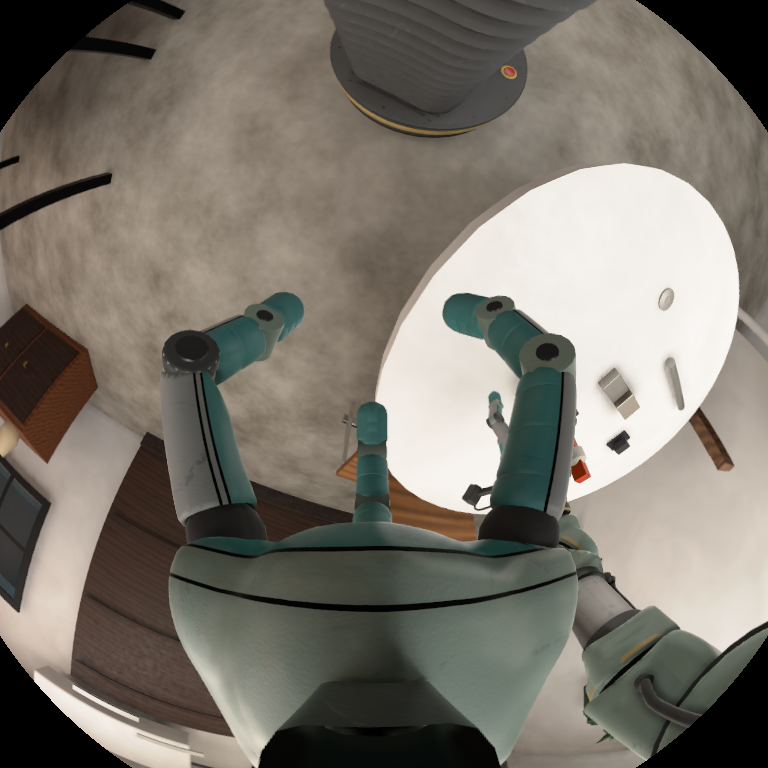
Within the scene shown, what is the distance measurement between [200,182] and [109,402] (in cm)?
232.9

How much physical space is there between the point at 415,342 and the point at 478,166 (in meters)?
0.848

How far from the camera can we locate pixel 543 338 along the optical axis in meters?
0.074

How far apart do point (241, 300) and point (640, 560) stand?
2.366 meters

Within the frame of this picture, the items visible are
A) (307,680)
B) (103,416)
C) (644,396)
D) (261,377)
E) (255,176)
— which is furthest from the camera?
(103,416)

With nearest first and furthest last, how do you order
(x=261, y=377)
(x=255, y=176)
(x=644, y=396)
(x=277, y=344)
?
1. (x=644, y=396)
2. (x=255, y=176)
3. (x=277, y=344)
4. (x=261, y=377)

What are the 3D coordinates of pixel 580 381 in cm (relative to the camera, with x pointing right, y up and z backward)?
(38.3, 0.5, -44.5)

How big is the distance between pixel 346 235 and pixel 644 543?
6.612 feet

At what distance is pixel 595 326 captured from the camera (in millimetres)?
363

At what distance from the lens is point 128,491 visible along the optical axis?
1.547 metres

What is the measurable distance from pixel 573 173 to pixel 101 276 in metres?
2.087

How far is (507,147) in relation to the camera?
2.201 feet

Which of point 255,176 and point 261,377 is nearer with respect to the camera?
point 255,176

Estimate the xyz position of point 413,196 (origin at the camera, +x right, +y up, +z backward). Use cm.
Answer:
(10.7, 68.0, -84.2)

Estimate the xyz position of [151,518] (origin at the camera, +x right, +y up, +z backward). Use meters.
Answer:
(-1.971, -1.140, -1.560)

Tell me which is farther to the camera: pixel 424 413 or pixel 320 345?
pixel 320 345

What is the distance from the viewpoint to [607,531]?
101.2cm

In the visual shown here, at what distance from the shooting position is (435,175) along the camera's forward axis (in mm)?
781

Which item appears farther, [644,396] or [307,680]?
[644,396]

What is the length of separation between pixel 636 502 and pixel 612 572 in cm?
39.7

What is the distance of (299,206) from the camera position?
0.864 m

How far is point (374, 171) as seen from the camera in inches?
30.71

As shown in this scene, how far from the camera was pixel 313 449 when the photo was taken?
1.903 m
